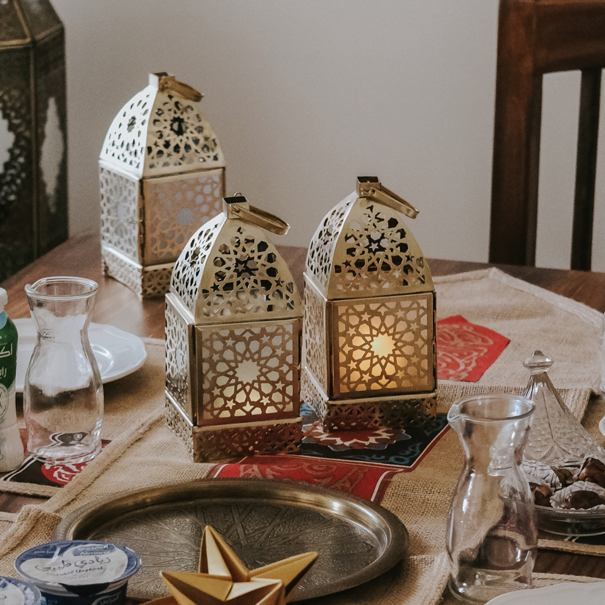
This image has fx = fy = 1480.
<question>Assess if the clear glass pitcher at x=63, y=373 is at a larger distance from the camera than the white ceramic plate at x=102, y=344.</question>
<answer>no</answer>
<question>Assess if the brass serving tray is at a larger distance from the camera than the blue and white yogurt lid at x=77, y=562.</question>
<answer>yes</answer>
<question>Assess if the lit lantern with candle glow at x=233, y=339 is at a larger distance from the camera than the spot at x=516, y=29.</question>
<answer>no</answer>
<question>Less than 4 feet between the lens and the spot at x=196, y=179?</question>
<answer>no</answer>
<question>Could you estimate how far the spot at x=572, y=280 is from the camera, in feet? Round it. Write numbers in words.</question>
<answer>six feet</answer>
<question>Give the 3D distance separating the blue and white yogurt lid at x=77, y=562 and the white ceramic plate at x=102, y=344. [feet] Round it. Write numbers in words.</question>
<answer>two feet</answer>
